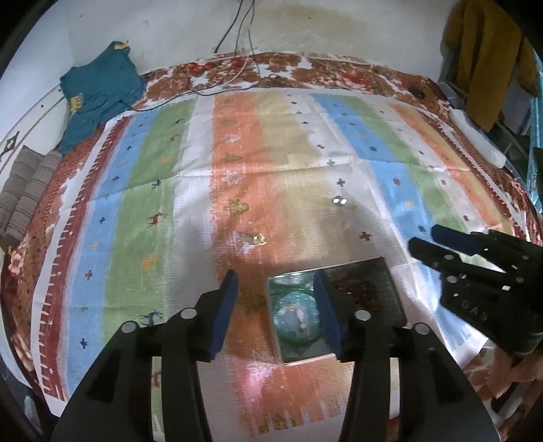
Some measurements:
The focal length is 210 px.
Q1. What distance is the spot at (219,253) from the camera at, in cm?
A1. 26.9 centimeters

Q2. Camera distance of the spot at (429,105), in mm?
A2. 700 millimeters

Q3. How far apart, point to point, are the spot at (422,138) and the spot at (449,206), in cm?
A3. 29.9 centimeters

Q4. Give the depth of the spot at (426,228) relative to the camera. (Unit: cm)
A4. 31.9 centimeters

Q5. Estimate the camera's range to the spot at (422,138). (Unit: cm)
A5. 51.9 centimeters

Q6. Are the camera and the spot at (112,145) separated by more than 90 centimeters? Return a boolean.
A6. false

